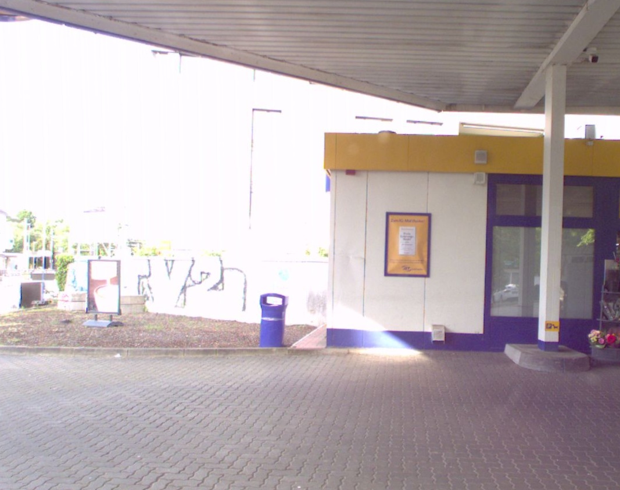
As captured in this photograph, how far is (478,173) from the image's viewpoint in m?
8.99

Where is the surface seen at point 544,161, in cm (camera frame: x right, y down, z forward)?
(362, -126, 835)

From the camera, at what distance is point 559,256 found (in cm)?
803

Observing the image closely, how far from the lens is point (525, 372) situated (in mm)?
7321

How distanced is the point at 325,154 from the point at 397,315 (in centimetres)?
287

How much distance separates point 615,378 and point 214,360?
233 inches

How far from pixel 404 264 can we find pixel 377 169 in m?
1.60

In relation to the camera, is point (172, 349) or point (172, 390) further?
point (172, 349)

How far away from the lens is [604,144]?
876cm

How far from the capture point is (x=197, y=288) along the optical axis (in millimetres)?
17584

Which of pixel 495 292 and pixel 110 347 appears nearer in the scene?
pixel 495 292

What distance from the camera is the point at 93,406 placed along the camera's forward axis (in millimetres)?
6513

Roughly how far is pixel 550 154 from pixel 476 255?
1.95 metres

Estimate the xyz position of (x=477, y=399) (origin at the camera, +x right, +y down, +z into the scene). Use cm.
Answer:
(193, 173, 614)

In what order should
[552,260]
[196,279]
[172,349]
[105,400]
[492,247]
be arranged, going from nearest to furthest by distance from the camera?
[105,400] < [552,260] < [492,247] < [172,349] < [196,279]

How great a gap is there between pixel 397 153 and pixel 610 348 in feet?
14.5

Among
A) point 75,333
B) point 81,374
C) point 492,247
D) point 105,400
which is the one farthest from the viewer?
point 75,333

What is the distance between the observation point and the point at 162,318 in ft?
54.2

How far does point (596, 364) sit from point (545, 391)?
204cm

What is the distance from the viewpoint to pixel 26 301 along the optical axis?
2345 cm

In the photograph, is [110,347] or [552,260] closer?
[552,260]

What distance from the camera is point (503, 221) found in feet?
29.7

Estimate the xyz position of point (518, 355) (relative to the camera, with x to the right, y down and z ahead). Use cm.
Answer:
(312, 161, 796)
